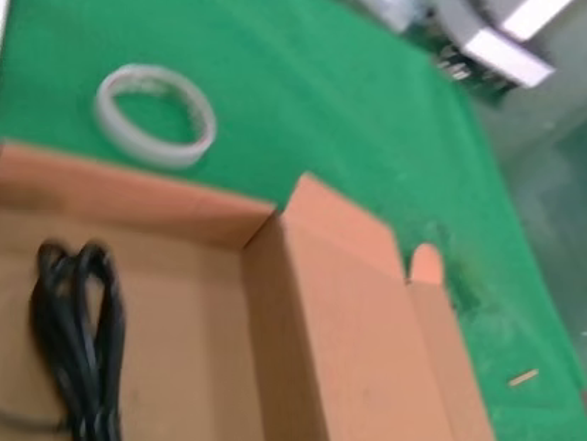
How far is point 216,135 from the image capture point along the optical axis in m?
0.467

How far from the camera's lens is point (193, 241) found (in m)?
0.387

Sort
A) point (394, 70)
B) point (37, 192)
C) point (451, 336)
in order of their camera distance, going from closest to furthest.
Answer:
point (37, 192), point (451, 336), point (394, 70)

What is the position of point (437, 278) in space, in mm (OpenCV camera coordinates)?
(136, 55, 527)

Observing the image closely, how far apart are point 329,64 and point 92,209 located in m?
0.388

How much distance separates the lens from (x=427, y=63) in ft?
2.682

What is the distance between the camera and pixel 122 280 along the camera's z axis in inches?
13.37

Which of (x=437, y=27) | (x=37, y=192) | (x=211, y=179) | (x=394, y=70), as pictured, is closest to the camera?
(x=37, y=192)

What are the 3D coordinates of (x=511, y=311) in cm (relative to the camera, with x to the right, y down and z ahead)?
(22.6, 9.5, 57.7)

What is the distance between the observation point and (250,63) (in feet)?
1.828

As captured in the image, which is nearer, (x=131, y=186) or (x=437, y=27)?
(x=131, y=186)

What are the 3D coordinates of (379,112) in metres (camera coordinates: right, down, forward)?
(0.098, -0.123, 0.651)

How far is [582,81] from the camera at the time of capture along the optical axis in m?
4.273

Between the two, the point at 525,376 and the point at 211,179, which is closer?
the point at 211,179

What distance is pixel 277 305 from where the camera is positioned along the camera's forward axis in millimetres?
360

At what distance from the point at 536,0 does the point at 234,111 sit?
109.09 inches

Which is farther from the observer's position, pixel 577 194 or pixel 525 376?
pixel 577 194

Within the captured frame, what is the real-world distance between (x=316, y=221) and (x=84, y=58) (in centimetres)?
21.9

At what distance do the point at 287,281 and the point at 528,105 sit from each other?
11.437 feet

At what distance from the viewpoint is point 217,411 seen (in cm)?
32.5

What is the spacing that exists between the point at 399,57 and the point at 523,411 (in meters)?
0.483

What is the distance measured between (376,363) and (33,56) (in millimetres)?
329

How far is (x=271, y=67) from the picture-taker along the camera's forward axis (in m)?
0.576
